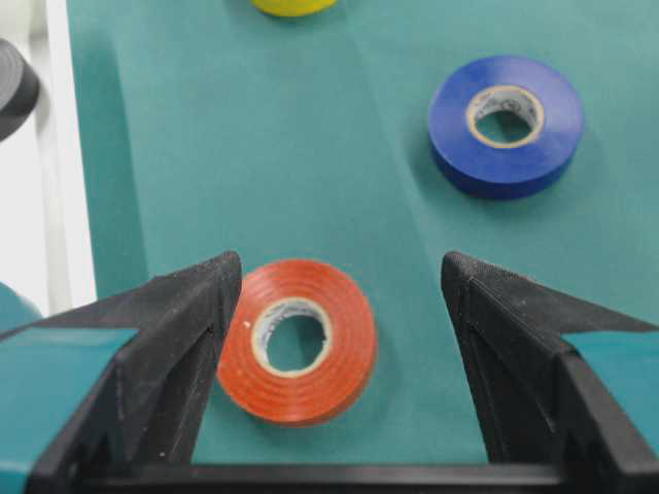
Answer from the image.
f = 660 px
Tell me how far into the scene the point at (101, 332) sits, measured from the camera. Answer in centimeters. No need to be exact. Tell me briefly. From the lens, the point at (101, 332) is about 11 cm away.
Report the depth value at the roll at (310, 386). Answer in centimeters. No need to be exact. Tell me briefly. The camera is separated from the roll at (310, 386) by 29 cm.
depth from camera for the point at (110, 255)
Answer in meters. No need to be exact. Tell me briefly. Measured from the camera, the point at (110, 255) is 0.35 m away.
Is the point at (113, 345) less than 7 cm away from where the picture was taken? nope
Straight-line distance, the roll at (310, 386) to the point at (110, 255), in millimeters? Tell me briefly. distance from the roll at (310, 386) to the point at (110, 255) is roughly 134 mm
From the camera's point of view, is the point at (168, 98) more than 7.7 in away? yep
